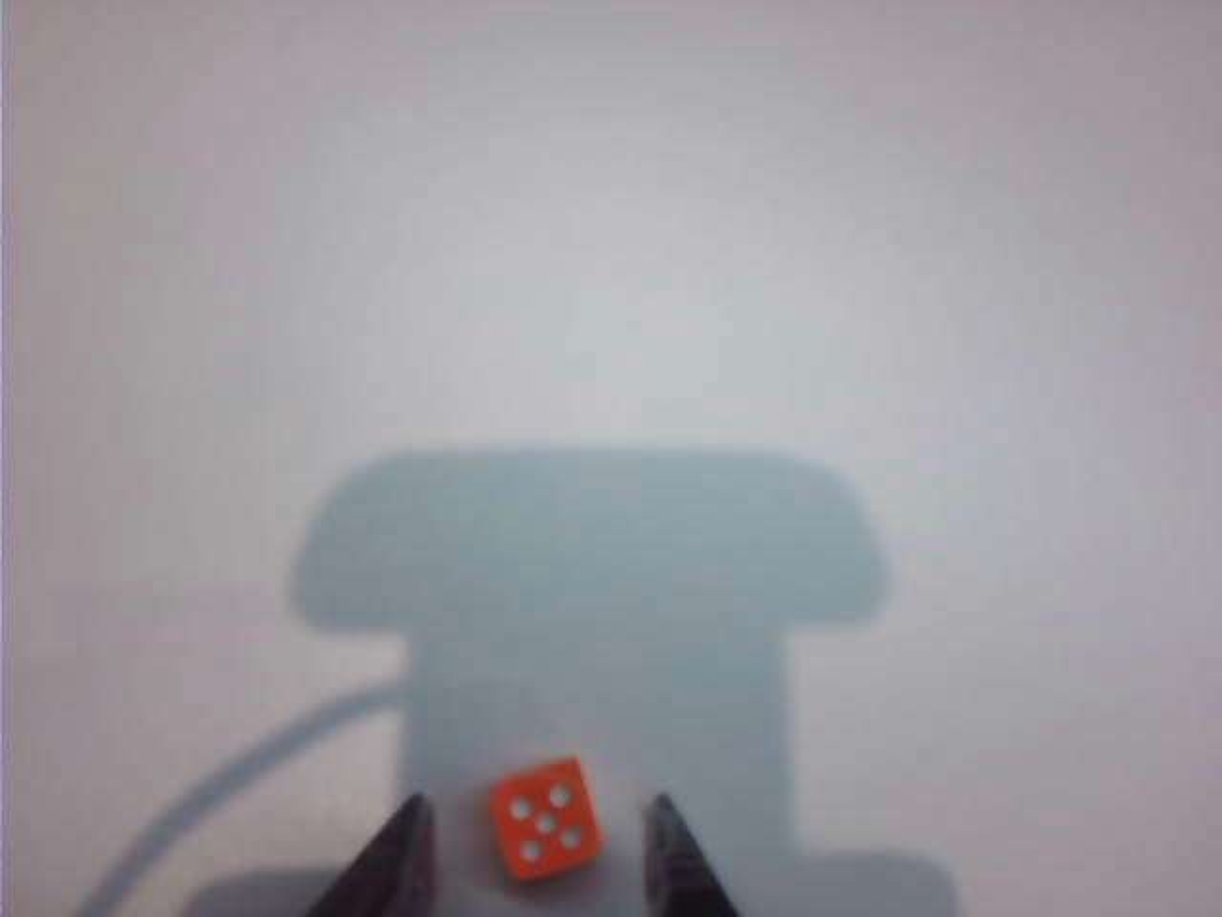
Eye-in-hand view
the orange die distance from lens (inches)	4.3
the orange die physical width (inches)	0.5
